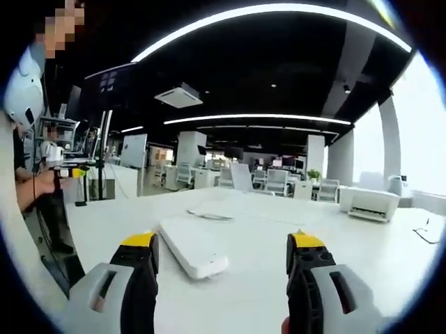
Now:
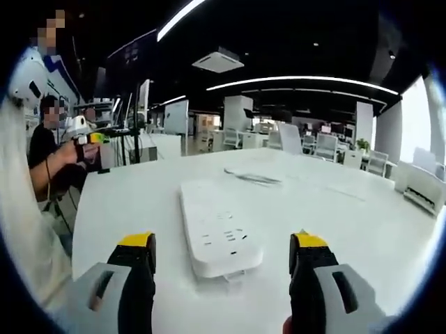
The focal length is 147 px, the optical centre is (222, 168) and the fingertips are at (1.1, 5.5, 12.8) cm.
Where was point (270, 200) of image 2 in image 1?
[227, 233]
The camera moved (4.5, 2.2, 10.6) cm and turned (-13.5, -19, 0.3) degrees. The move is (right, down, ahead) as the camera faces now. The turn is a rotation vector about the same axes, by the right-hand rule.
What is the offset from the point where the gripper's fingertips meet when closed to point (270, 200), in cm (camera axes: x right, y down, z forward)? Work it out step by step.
Same point in image 1: (227, 233)
Lens distortion: small
Corrected for the turn = (227, 233) rotated by (13.5, 19, -0.3) degrees = (276, 197)
Parallax in x = 276 - 270 = 6 px, too small to triangulate
Depth ~ 30.1 cm
Right of the camera ~ 10.3 cm
Down from the camera ~ 6.9 cm
From the fingertips = (right, down, depth) - fingertips = (10.3, 6.9, 30.1) - (1.1, 5.5, 12.8) = (9.2, 1.4, 17.3) cm
Between the fingers? no
